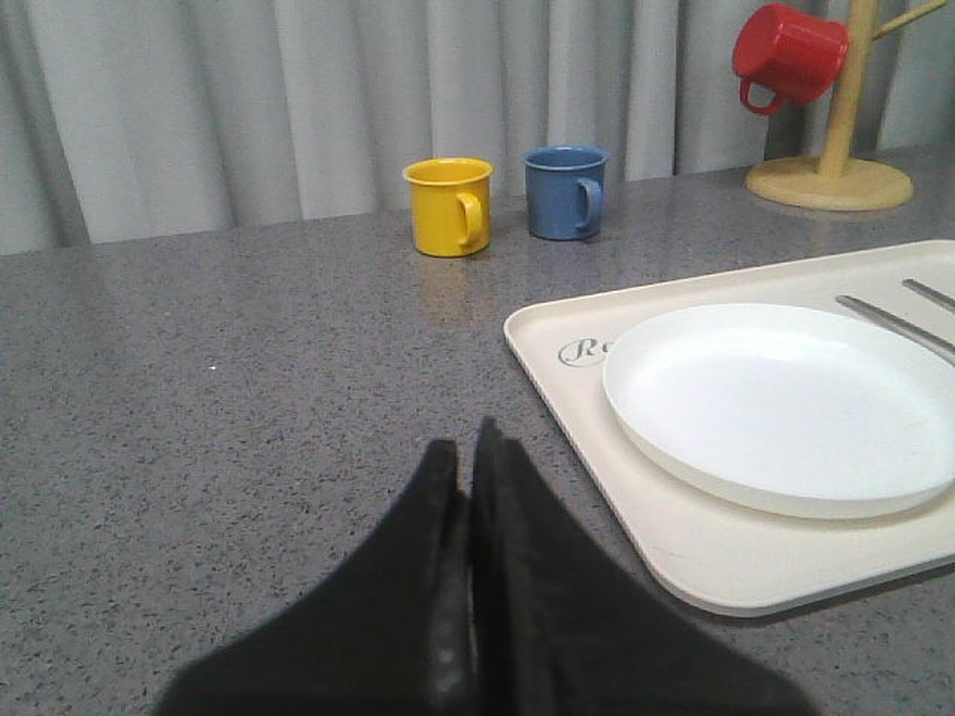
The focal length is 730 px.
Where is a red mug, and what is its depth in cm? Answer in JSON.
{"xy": [791, 51], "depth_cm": 63.7}
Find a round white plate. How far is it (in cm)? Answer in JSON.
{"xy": [784, 409], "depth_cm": 40.1}
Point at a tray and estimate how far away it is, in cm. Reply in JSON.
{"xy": [734, 560], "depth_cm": 30.9}
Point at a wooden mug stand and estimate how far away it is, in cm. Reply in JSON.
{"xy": [837, 182], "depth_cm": 72.4}
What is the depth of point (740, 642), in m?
0.28
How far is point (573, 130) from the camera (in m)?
0.76
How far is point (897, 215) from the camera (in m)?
0.67
